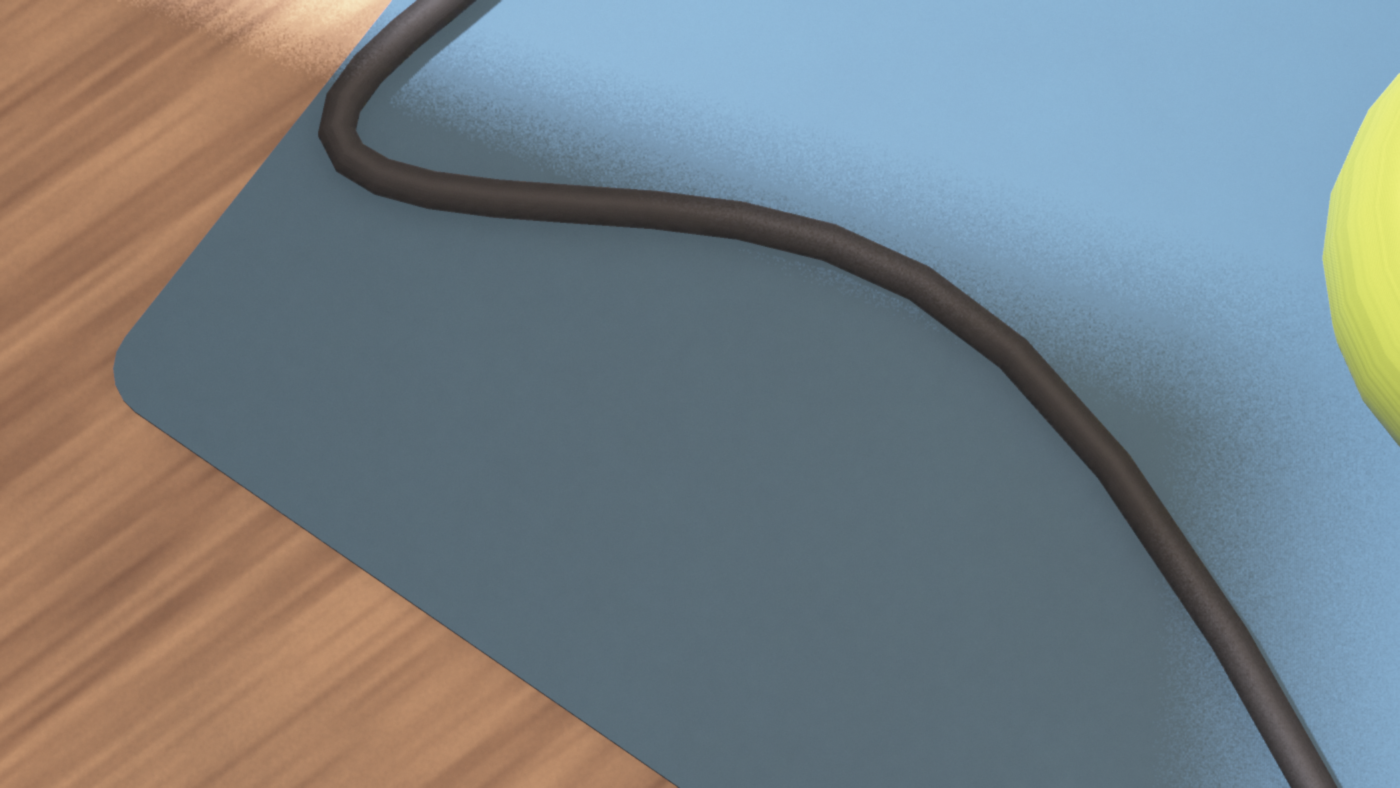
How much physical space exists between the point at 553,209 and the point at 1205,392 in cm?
10.6

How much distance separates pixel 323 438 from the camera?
549 millimetres

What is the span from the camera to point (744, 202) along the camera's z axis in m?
0.557

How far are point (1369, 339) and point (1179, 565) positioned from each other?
0.050 m

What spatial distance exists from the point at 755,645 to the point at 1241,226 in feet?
0.339

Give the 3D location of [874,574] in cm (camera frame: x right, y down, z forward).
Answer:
(2.7, 2.8, 54.3)

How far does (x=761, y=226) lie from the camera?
1.819ft

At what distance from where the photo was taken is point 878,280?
0.554m

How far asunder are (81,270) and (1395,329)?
20.4 cm

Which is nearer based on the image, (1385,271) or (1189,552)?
(1385,271)

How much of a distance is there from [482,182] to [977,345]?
0.268ft

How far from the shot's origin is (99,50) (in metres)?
0.570

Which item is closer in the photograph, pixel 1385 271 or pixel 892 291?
pixel 1385 271

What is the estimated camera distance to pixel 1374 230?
505mm

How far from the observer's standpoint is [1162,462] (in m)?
0.549

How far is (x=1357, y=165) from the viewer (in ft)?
1.687

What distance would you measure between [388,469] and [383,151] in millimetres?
53

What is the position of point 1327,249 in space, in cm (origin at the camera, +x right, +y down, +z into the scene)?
(9.2, -2.1, 52.2)

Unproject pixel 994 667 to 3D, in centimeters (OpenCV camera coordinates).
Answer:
(4.5, 4.2, 53.9)

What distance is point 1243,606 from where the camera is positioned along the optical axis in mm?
542
